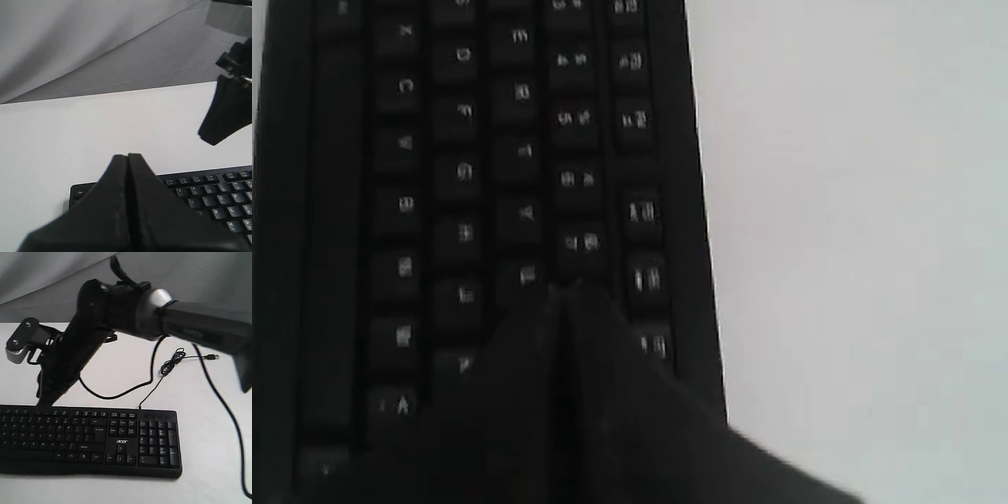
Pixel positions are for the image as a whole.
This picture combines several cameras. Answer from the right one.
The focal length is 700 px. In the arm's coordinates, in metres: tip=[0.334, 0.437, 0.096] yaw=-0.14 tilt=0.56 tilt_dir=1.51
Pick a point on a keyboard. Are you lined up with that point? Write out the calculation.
Keyboard: at (456, 118)
Spot straight below the gripper: (566, 345)
Error right in the image: about -0.036 m
Error up in the image: about 0.071 m
Image right, in the arm's axes = (cos(yaw), sin(yaw)) = (cos(-0.14), sin(-0.14)) = (0.990, -0.140)
Image up, in the arm's axes = (-sin(yaw), cos(yaw)) = (0.140, 0.990)
Move = error right * image right + error up * image up = -0.036 * (0.990, -0.140) + 0.071 * (0.140, 0.990) = (-0.026, 0.075) m
New position = tip + move = (0.334, 0.437) + (-0.026, 0.075) = (0.308, 0.512) m
Length of the move = sqrt((-0.026)^2 + 0.075^2) = 0.079 m
Lined up (within 0.02 m)? 0.079 >= 0.02, so no
